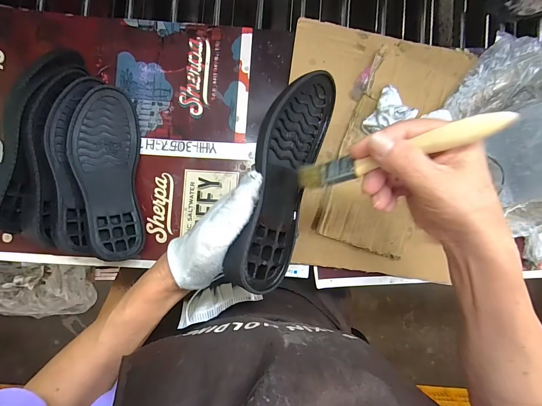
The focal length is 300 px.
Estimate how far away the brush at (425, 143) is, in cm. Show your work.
Edges: (298, 182), (518, 116)
Real span across the line of sight: about 16.7 cm
Apparent span = sqrt((518 - 298)^2 + (182 - 116)^2) = 230 px
Depth = focal length * real span / apparent span = 300 * 16.7 / 230 = 21.8 cm
